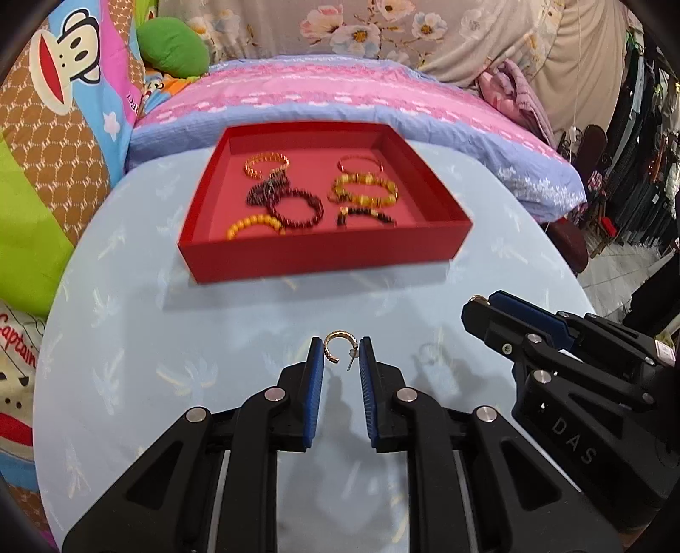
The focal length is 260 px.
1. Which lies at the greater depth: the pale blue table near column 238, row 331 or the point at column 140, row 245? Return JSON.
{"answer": "point at column 140, row 245"}
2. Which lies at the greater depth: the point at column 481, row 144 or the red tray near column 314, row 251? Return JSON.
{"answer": "point at column 481, row 144"}
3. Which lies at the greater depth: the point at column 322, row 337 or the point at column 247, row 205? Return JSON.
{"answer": "point at column 247, row 205"}
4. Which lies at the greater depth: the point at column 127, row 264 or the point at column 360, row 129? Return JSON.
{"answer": "point at column 360, row 129"}
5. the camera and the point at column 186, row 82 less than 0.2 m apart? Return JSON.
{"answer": false}
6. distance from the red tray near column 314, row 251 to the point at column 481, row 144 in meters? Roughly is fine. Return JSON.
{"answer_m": 0.51}
